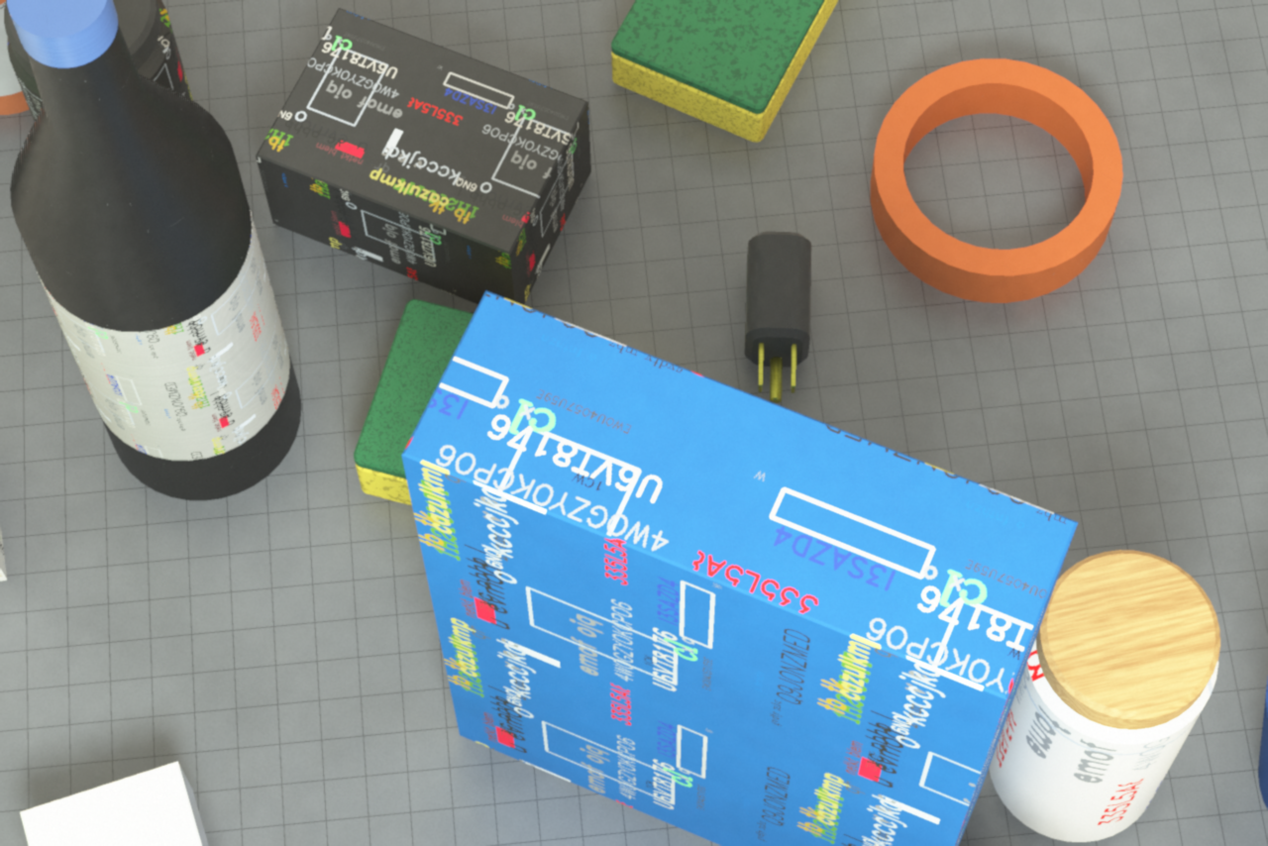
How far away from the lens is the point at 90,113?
872 millimetres

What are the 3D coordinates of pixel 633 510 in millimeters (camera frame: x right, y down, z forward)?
(0, 25, 807)

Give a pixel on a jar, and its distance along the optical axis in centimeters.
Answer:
(1107, 695), 91.1 centimeters

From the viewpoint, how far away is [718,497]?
80.9 cm

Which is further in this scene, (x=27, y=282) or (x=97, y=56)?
(x=27, y=282)

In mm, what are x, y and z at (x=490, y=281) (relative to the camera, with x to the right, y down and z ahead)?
(-56, -55, 1105)

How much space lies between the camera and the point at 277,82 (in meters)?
1.173

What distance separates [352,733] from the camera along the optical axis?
1058 millimetres

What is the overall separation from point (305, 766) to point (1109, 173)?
39.3cm

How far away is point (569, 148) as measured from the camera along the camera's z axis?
1102mm

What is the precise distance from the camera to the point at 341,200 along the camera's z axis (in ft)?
3.600

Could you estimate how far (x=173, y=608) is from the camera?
1079mm

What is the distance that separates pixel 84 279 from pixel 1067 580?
33.8 cm

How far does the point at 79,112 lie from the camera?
87.1 centimetres

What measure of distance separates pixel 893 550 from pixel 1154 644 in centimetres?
15.5

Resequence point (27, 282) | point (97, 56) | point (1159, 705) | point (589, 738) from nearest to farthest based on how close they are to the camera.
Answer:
point (97, 56) < point (1159, 705) < point (589, 738) < point (27, 282)

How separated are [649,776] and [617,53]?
313 millimetres

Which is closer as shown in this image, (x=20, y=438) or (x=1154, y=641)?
(x=1154, y=641)
